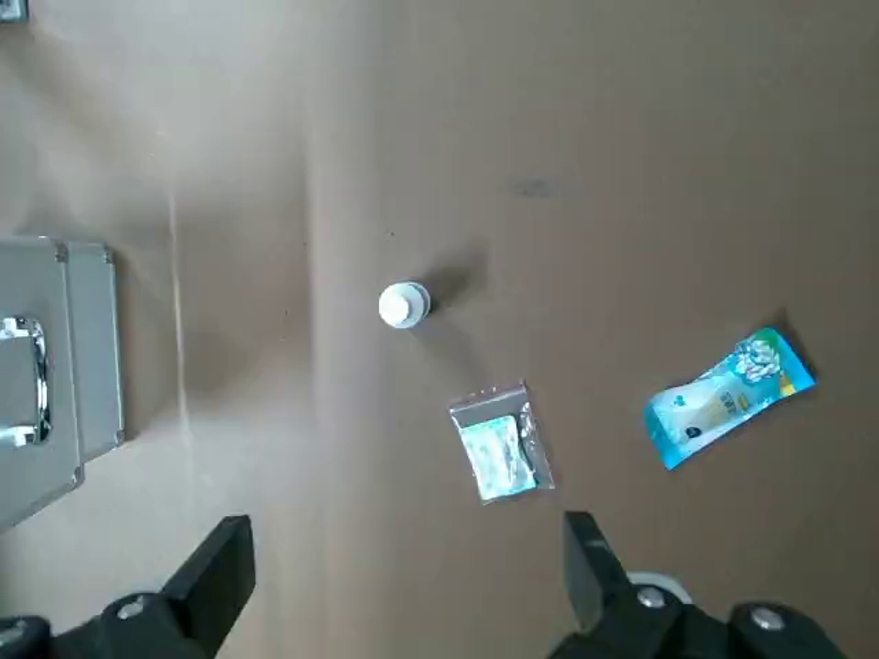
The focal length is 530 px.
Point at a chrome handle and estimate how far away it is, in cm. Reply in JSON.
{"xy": [17, 328], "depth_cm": 50.0}
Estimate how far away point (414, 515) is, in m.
0.627
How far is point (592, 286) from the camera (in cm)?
57.3
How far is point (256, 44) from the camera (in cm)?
58.5
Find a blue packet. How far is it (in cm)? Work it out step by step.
Position in the image: (691, 415)
Endpoints: (650, 437), (794, 353)
Size in the image = sqrt((794 - 650)^2 + (437 - 353)^2) = 167 px
True size ≈ 17.0 cm
Distance = focal length * true size / size in the image = 530 * 17.0 / 167 = 54.0 cm
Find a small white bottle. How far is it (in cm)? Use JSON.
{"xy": [404, 302], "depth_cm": 50.2}
